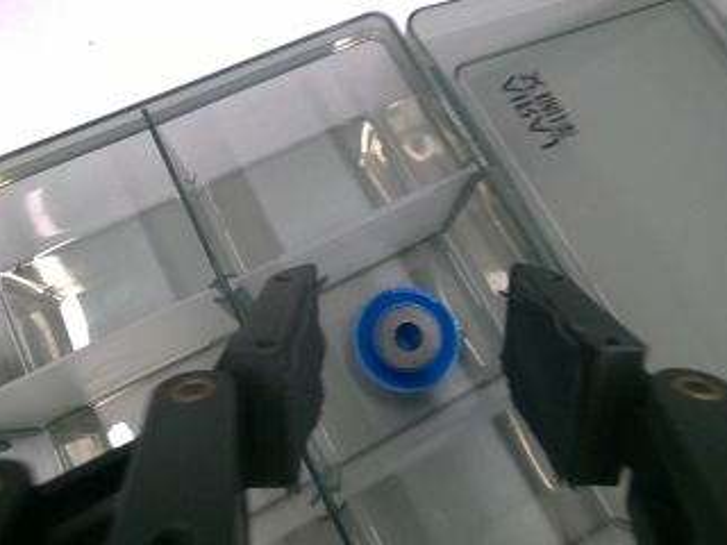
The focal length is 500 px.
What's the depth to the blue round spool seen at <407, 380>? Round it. Looks like 0.14 m.
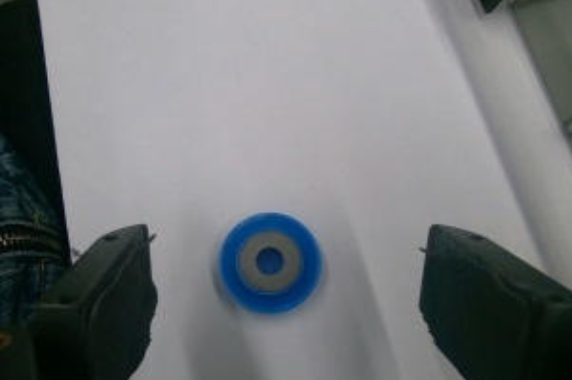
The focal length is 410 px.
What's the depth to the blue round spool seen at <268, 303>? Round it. Looks like 0.12 m.
